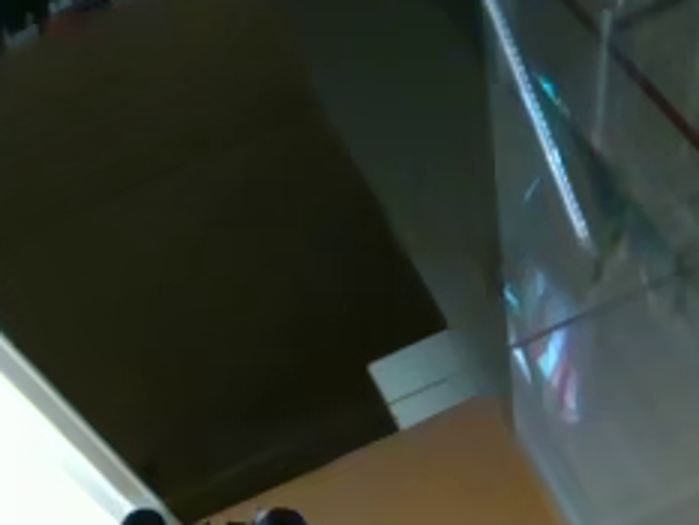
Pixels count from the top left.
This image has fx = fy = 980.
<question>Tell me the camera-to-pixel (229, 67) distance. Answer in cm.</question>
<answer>165 centimeters</answer>
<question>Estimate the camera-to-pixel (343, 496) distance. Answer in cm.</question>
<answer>105 centimeters</answer>
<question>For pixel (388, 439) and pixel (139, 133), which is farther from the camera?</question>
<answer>Pixel (139, 133)</answer>
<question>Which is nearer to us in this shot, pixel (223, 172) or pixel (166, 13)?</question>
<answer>Pixel (166, 13)</answer>
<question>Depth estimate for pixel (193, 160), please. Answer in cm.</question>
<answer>173 centimeters</answer>
